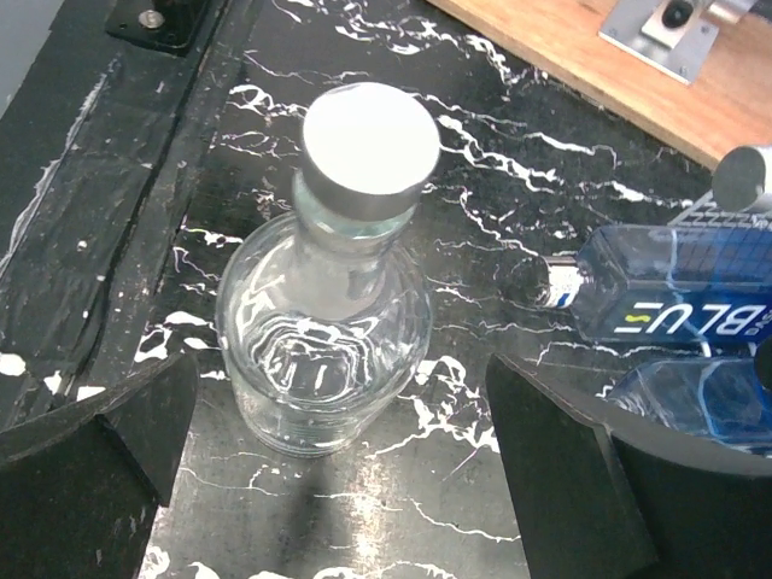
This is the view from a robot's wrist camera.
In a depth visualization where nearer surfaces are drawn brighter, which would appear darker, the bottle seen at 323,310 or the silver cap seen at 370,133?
The bottle.
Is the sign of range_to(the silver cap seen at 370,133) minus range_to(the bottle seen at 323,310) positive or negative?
Negative.
